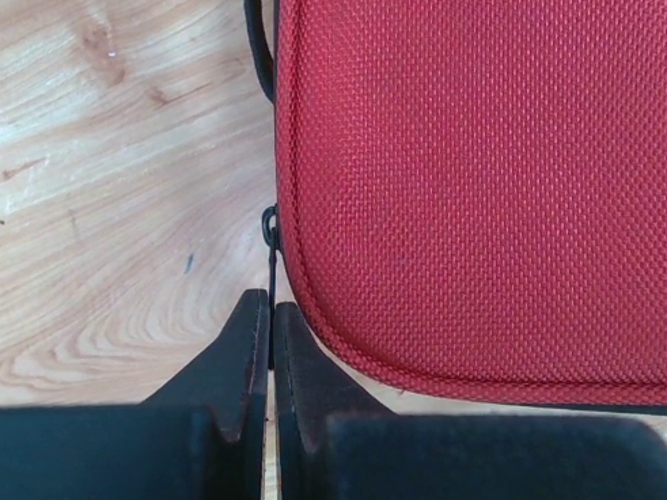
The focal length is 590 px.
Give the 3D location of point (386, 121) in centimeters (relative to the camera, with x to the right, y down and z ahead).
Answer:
(1.2, -2.9, 13.4)

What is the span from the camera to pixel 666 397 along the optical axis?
13.6 cm

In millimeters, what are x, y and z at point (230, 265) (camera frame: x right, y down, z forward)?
(-43, 6, 241)

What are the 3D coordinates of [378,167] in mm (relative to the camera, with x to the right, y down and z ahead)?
(10, -19, 135)

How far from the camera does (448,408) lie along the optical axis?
24.1cm

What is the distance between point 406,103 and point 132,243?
0.151 metres

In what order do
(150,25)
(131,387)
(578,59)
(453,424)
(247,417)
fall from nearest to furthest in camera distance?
(453,424), (247,417), (578,59), (150,25), (131,387)

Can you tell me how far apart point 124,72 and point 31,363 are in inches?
5.30

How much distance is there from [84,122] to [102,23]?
41 mm

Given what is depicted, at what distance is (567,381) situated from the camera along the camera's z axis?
0.136 metres

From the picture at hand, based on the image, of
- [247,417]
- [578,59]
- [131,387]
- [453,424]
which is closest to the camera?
[453,424]

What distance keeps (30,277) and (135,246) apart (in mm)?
51

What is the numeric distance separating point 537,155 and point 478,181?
1.4 centimetres

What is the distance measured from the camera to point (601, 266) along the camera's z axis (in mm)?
135

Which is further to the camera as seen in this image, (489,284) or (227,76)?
(227,76)

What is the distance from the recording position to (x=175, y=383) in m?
0.090

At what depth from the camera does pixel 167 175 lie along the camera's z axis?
0.780ft

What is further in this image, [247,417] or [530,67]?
[530,67]

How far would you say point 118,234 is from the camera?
242 millimetres

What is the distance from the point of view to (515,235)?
135 millimetres

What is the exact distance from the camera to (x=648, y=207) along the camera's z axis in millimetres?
134

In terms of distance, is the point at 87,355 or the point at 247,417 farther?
the point at 87,355

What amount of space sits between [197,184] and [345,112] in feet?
0.391
